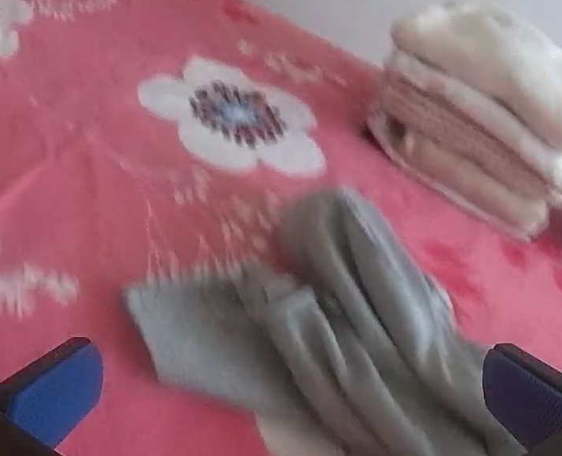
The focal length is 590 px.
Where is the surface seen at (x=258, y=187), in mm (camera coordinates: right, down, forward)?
(-25, -44, 656)

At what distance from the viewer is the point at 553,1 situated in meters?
1.451

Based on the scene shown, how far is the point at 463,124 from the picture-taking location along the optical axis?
2.436ft

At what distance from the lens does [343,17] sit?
1.761 metres

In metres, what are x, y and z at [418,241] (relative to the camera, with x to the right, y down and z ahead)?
(0.161, 0.016, 0.685)

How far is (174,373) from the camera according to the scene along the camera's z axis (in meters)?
0.451

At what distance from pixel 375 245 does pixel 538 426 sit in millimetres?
409

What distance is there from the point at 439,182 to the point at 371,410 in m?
0.419

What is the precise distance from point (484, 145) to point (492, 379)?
2.163 ft

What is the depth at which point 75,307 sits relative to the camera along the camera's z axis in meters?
0.474

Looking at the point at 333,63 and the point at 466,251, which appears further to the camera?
the point at 333,63

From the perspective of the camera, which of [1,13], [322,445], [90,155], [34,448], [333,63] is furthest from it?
[333,63]

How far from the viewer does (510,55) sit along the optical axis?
660mm

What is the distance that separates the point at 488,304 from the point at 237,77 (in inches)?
17.85

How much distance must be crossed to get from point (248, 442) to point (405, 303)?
0.174 metres

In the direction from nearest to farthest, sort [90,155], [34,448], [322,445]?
[34,448]
[322,445]
[90,155]

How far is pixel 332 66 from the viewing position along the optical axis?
3.062 ft

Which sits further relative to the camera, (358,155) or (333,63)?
(333,63)

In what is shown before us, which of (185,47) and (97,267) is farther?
(185,47)

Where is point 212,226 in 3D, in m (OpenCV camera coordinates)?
(-0.068, -0.002, 0.592)

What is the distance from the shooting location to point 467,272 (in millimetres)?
673

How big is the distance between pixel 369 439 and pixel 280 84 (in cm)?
54.1

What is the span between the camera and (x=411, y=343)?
476mm
